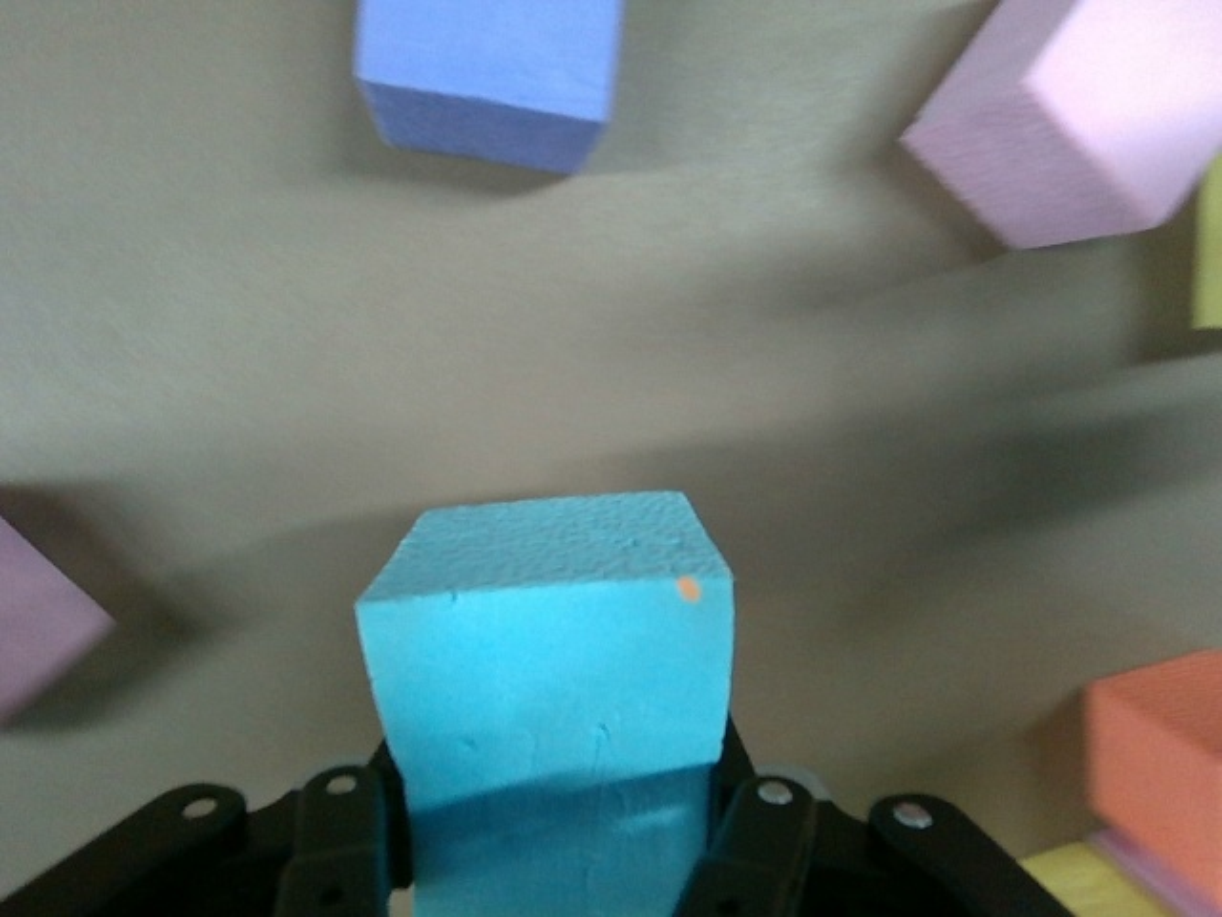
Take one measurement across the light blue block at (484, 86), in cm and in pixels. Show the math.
Physical span: about 5.9 cm
Edges: (361, 86), (613, 86)
Span in pixels = 613 - 361 = 252 px
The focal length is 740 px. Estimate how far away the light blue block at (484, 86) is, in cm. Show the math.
Depth = focal length * physical span / span in pixels = 740 * 5.9 / 252 = 17.3 cm
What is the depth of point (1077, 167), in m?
0.208
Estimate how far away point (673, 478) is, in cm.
25.8
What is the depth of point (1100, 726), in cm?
30.5
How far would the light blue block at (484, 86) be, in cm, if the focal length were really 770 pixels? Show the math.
Depth = focal length * physical span / span in pixels = 770 * 5.9 / 252 = 18.0 cm
